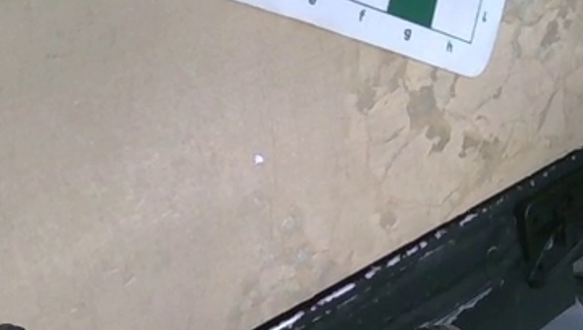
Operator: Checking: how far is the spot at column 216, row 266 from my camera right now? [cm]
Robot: 38.9 centimetres.
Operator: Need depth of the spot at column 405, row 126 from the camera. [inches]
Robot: The spot at column 405, row 126 sits about 17.7 inches away.
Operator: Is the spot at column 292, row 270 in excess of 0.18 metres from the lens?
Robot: yes
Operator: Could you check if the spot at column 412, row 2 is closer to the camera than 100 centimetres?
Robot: yes
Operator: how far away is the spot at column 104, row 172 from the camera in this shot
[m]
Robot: Maybe 0.344 metres.
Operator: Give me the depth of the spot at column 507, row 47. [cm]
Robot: 48.7 centimetres from the camera.
